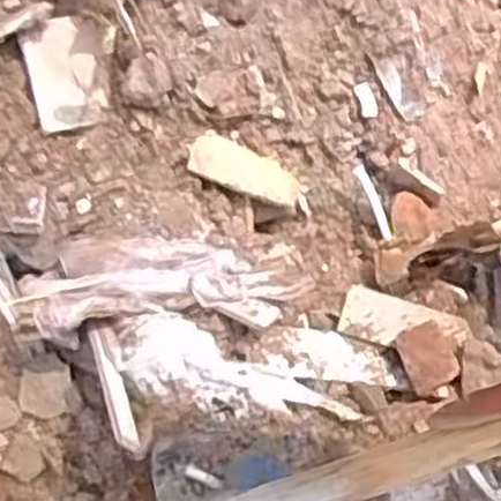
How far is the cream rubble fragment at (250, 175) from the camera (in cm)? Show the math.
Edge pixels: (189, 147), (301, 196)
Real span ≈ 12.6 cm
Span in pixels = √((301 - 189)² + (196 - 147)²) = 122 px
Focal length ≈ 890 px
Distance = focal length × real span / span in pixels = 890 × 12.6 / 122 = 91.9 cm
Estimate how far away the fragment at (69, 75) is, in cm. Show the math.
Edge pixels: (64, 16), (64, 133)
Real span ≈ 11.5 cm
Span in pixels = 133 - 16 = 117 px
Distance = focal length × real span / span in pixels = 890 × 11.5 / 117 = 87.5 cm
